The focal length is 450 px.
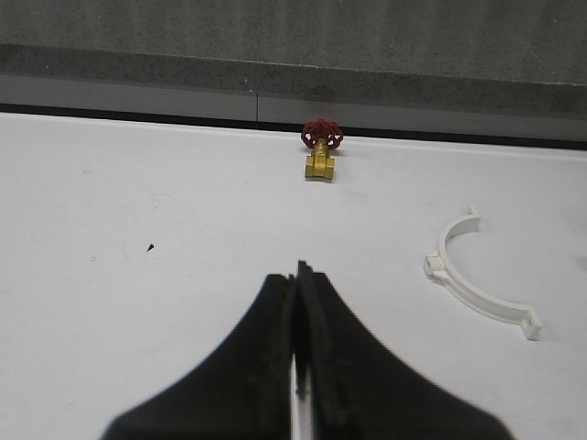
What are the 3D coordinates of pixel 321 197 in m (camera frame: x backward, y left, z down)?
(-0.515, -0.031, -0.002)

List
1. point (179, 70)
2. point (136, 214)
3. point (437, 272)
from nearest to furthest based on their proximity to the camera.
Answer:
point (437, 272) → point (136, 214) → point (179, 70)

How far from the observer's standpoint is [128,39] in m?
0.579

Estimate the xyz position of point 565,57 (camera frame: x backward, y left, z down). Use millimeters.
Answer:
(-593, -355, -186)

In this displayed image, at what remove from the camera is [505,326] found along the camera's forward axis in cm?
38.9

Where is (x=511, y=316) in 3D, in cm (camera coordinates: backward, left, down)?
(-38.8, -18.6, 10.0)

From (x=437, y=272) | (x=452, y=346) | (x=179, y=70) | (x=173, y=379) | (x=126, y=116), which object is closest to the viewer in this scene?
(x=173, y=379)

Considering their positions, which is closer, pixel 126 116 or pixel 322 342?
pixel 322 342

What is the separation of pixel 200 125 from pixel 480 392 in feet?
1.507

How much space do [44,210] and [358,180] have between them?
0.346 m

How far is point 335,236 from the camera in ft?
1.530

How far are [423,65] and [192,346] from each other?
17.10 inches

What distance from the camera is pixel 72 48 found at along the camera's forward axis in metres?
0.549

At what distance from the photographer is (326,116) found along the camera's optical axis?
0.605m

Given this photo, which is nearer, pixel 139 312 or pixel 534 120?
pixel 139 312

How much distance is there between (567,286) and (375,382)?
43.8 centimetres

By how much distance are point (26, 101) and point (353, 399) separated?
2.217ft

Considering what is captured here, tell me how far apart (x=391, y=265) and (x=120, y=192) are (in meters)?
0.304

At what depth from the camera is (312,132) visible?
561mm

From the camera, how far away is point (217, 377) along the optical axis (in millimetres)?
70

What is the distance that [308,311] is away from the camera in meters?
0.097

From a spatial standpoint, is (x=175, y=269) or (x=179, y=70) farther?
(x=179, y=70)

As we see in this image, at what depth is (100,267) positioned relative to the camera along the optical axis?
418 mm
